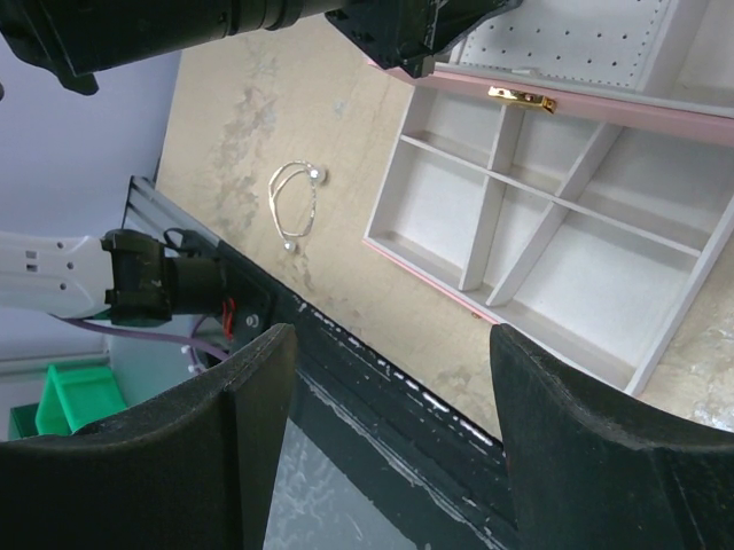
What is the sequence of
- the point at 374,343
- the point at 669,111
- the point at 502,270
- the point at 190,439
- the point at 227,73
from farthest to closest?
the point at 227,73
the point at 374,343
the point at 502,270
the point at 669,111
the point at 190,439

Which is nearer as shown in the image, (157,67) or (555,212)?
(555,212)

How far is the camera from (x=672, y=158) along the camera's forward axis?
25.8cm

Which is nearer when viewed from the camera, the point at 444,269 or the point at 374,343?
the point at 444,269

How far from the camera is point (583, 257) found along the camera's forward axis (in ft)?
0.96

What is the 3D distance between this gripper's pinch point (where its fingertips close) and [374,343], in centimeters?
27.6

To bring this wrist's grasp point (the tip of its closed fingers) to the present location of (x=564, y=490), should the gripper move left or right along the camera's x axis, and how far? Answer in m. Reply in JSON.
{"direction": "right", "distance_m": 0.026}

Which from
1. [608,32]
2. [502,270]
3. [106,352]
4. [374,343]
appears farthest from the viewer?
[106,352]

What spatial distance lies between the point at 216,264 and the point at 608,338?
41.5 cm

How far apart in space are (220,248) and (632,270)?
17.72 inches

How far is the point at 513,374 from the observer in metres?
0.12

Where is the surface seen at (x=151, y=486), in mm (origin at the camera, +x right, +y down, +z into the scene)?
(-27, 27, 64)

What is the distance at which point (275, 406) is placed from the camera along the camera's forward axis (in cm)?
12.5

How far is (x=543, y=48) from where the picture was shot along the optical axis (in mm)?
244

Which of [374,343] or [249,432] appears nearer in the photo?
[249,432]

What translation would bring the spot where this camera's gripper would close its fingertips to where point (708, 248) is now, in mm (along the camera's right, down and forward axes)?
(155, -31, 76)

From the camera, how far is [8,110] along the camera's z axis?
0.63m

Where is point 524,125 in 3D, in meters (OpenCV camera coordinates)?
(0.102, -0.097, 0.317)

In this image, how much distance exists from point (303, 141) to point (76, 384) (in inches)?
20.40

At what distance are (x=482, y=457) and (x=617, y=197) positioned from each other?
0.20 m

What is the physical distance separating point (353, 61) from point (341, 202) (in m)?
0.12

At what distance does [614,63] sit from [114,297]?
421 millimetres

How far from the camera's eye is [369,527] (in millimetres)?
411

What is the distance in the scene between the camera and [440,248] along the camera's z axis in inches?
14.52

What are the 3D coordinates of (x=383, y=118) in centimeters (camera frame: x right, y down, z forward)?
(1.5, -13.1, 41.9)

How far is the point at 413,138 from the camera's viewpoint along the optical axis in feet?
1.21

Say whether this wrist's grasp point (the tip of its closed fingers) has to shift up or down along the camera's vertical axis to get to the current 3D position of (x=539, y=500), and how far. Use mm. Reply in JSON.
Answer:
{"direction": "down", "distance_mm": 27}
